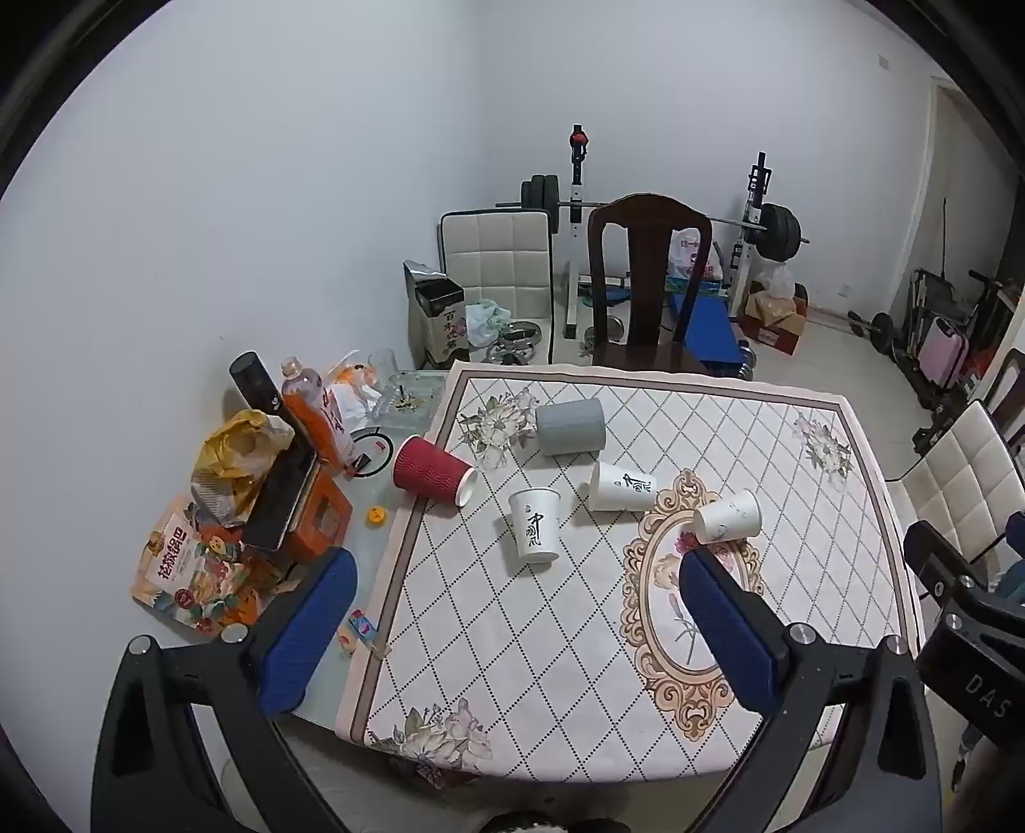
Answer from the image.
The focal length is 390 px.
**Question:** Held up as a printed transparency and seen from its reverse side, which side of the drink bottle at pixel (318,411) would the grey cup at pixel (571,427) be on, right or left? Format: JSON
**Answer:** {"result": "left"}

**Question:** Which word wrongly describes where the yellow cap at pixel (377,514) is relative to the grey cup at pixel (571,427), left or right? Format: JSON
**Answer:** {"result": "right"}

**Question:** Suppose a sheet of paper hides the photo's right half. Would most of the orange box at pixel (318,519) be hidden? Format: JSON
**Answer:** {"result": "no"}

